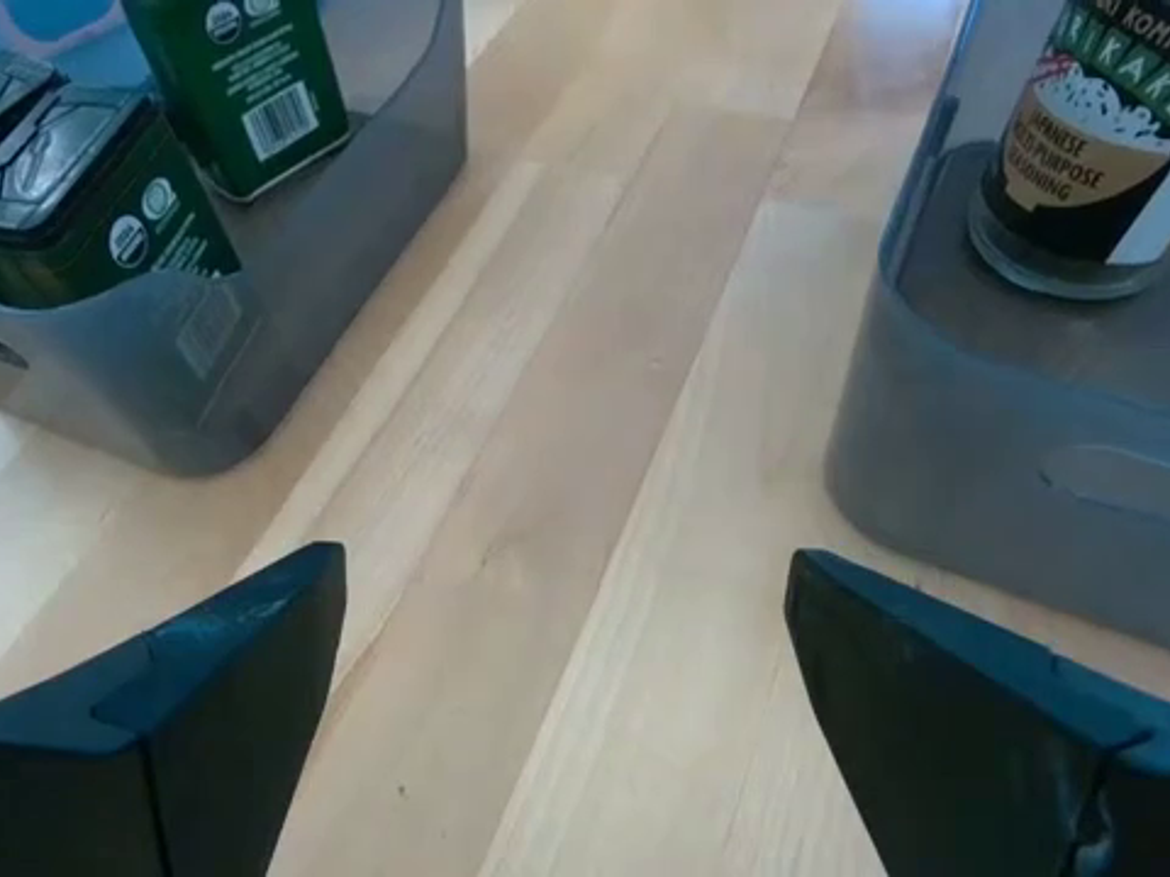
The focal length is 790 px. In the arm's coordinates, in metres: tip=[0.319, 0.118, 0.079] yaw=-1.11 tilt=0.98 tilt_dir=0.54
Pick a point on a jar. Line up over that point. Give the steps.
Jar: pixel (1098, 135)
Spot straight below the gripper: (586, 757)
Gap right in the image ≈ 0.140 m
Gap up in the image ≈ 0.132 m
Image right, in the arm's axes = (cos(yaw), sin(yaw)) = (cos(-1.11), sin(-1.11)) = (0.445, -0.896)
Image up, in the arm's axes = (-sin(yaw), cos(yaw)) = (0.896, 0.445)
Move = gap right × image right + gap up × image up = 0.140 × (0.445, -0.896) + 0.132 × (0.896, 0.445) = (0.181, -0.067) m
Target = tip + move = (0.319, 0.118) + (0.181, -0.067) = (0.500, 0.051) m
Length of the move = √(0.181² + (-0.067)²) = 0.193 m
Lined up before moving (within 0.02 m)? 0.193 ≥ 0.02, so no
